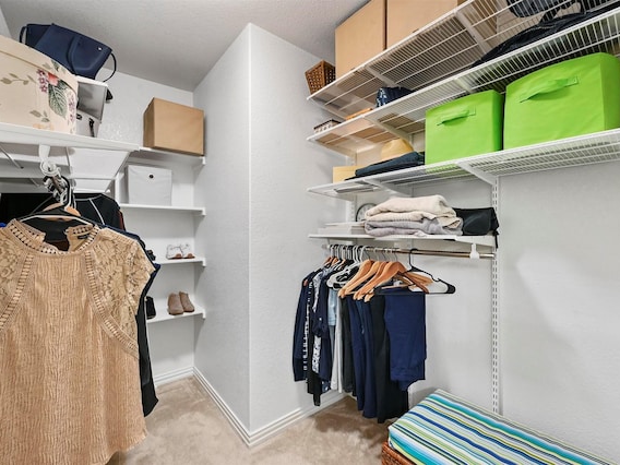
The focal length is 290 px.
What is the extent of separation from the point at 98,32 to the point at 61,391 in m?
1.96

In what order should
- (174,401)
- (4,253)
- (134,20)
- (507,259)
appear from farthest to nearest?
(174,401)
(134,20)
(507,259)
(4,253)

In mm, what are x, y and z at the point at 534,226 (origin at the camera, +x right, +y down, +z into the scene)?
(1007, -27, 1309)

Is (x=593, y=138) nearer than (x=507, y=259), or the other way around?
(x=593, y=138)

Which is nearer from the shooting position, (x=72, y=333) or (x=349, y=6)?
(x=72, y=333)

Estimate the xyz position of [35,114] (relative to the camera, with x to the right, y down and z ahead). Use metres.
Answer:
(-0.73, -0.32, 0.79)

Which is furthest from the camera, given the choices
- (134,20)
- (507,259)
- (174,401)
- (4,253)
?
(174,401)

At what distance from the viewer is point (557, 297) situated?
4.11ft

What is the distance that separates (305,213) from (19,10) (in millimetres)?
1882

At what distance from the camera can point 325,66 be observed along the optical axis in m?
1.79

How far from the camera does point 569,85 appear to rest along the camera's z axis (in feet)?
3.04

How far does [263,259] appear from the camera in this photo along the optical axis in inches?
70.5

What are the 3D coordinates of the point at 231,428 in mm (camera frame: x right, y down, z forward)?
(-494, 1242, 1867)

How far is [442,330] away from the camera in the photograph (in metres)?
1.67

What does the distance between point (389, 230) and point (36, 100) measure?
4.26 feet

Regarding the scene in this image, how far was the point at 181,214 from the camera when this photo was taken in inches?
98.9

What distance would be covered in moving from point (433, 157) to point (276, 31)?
1291mm

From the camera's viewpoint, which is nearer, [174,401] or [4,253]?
[4,253]

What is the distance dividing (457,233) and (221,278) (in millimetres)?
1540

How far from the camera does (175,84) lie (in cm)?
243

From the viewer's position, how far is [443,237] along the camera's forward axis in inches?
46.8

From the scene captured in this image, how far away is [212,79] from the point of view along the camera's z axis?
2187 millimetres

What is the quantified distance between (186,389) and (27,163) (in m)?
1.94
